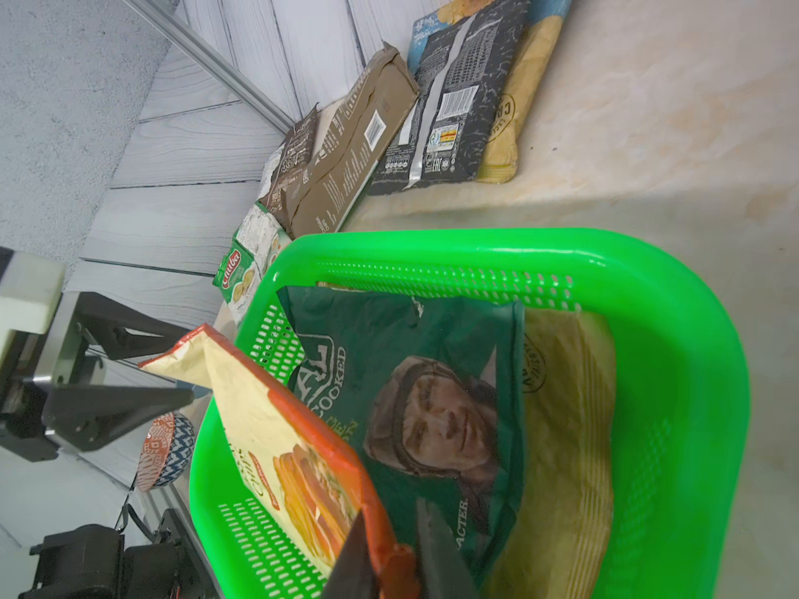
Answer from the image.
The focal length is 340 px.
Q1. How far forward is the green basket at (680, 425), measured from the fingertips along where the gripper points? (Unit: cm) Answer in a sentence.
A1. Along where the gripper points, the separation between its tips and the green basket at (680, 425) is 3 cm.

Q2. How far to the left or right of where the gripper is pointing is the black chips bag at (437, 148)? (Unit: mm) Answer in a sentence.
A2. The off-center distance of the black chips bag at (437, 148) from the gripper centerline is 35 mm to the right.

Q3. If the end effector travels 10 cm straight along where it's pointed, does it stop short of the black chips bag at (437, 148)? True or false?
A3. True.

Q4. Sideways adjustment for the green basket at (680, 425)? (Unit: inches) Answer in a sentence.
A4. Centering the tool tip on the green basket at (680, 425) calls for a sideways translation of 4 in to the right.

